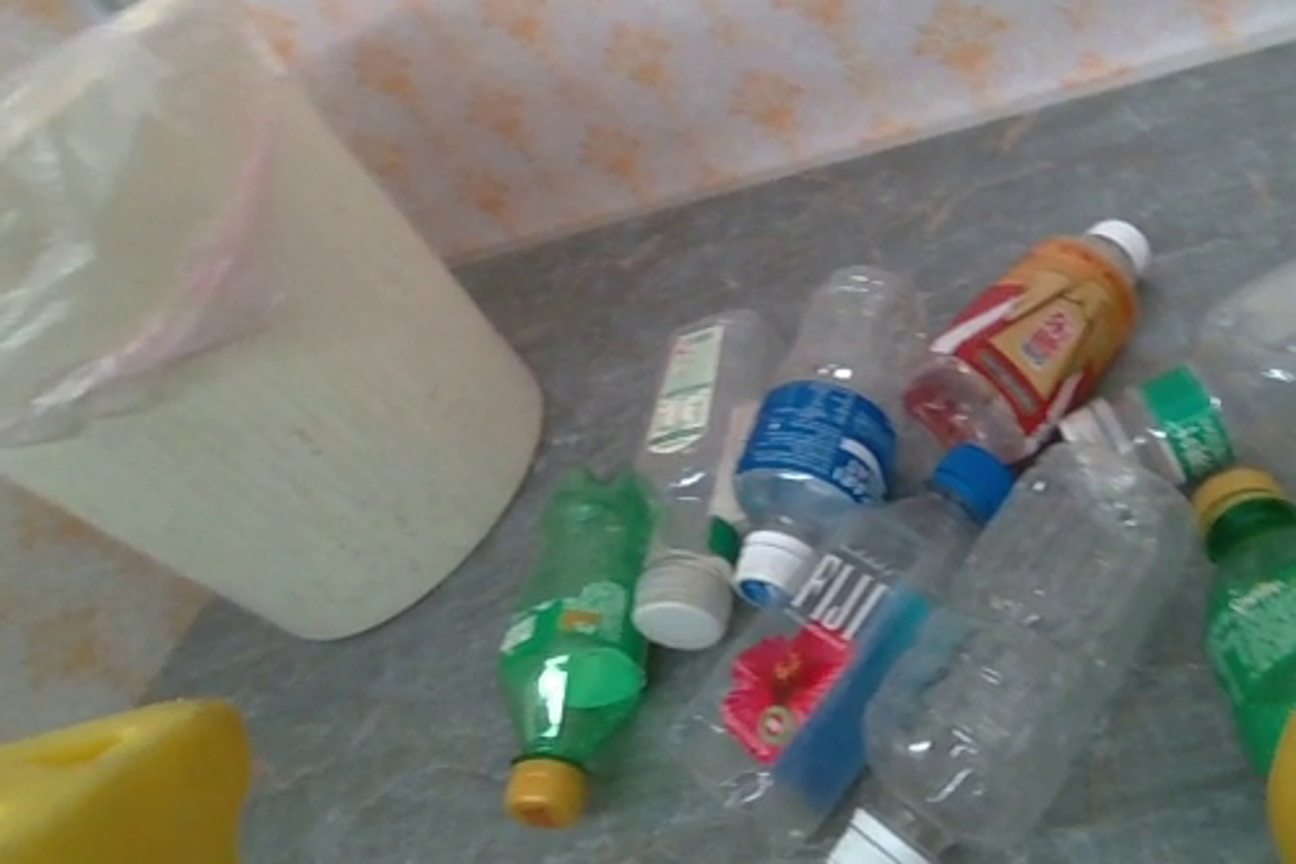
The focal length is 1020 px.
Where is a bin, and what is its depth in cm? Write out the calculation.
Pixel: (206, 331)
Opposite edges: (32, 488), (387, 203)
Span in the image = √((387 − 32)² + (488 − 203)²) = 455 px
Physical span ≈ 21.8 cm
Distance = focal length × physical span / span in the image = 1020 × 21.8 / 455 = 48.9 cm
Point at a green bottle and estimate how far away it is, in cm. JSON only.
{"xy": [566, 641], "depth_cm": 41.4}
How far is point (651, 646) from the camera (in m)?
0.46
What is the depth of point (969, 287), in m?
0.52
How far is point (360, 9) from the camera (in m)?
0.74
